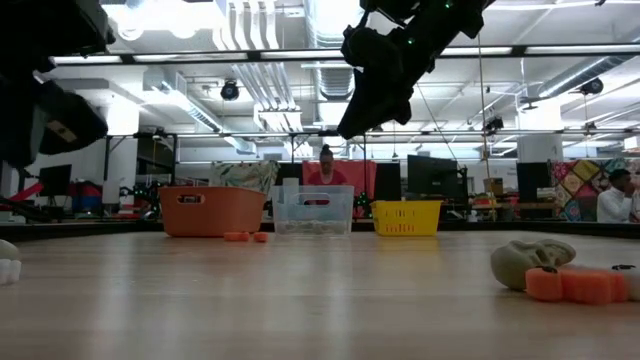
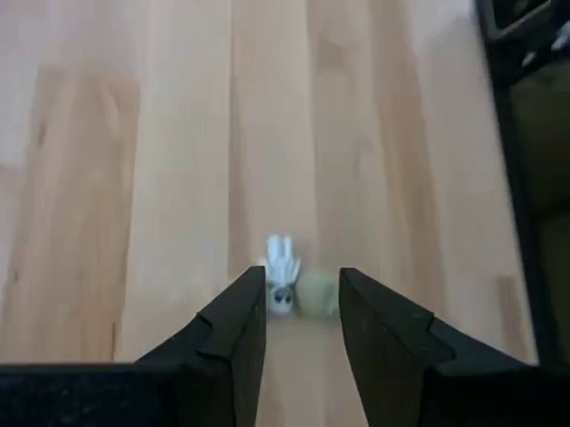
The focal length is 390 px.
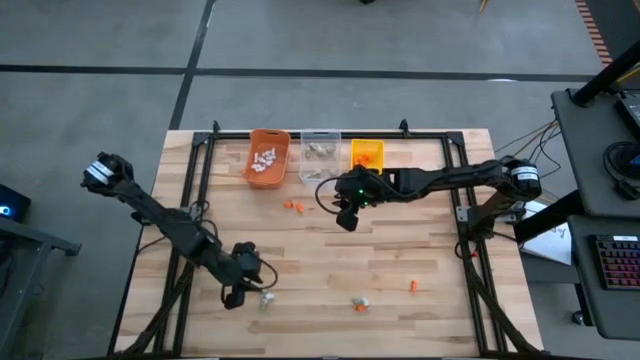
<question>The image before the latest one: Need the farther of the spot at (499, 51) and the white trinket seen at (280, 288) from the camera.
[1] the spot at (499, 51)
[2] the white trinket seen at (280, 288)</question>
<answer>[1] the spot at (499, 51)</answer>
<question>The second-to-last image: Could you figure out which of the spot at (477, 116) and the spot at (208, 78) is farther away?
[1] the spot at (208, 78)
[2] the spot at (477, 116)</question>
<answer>[2] the spot at (477, 116)</answer>
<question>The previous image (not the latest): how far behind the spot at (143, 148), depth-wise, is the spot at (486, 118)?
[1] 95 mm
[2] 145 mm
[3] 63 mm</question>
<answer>[1] 95 mm</answer>
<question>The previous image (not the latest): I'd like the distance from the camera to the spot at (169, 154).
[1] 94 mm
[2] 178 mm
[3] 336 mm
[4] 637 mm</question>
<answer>[2] 178 mm</answer>
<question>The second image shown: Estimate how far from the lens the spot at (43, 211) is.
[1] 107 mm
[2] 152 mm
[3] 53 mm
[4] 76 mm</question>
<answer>[2] 152 mm</answer>
